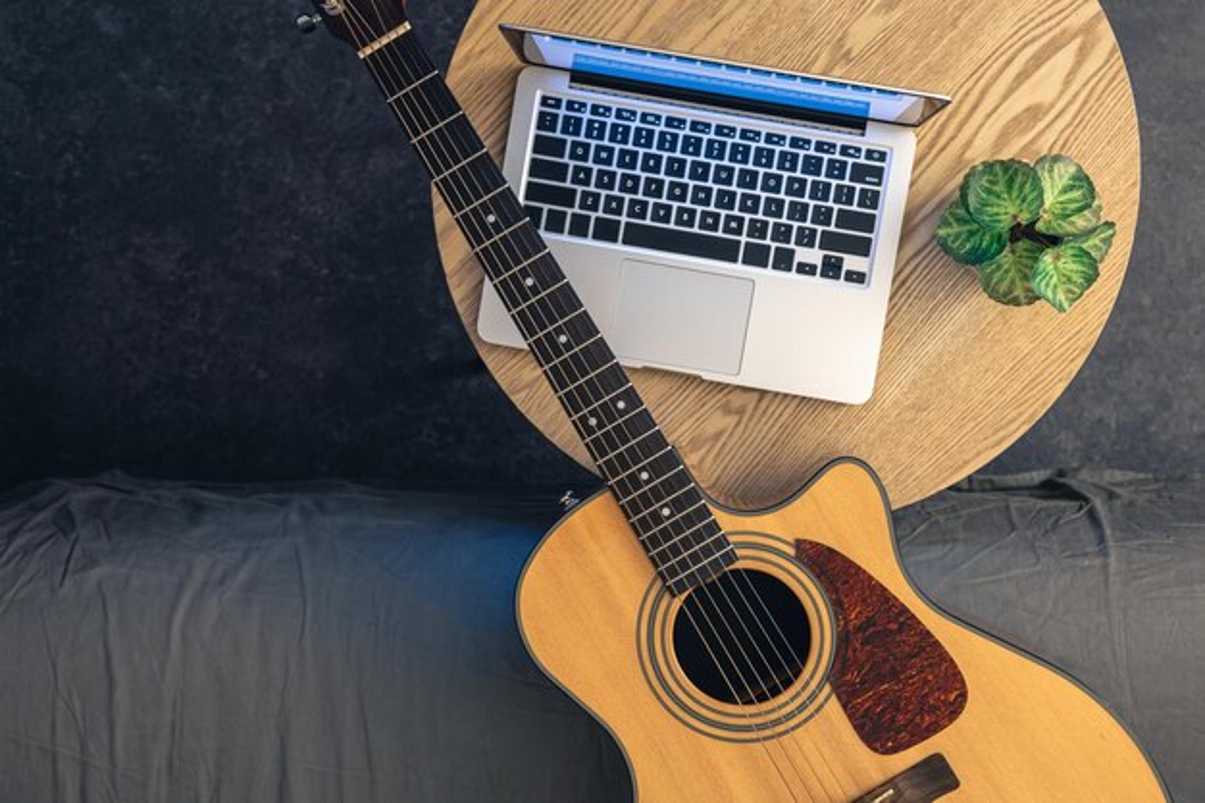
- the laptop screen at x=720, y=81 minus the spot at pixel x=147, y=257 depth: -43cm.
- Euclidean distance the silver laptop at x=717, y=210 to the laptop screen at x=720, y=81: 9cm.
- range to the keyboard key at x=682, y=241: 129cm.
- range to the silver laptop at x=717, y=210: 129cm.
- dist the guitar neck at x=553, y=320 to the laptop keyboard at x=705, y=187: 16cm.
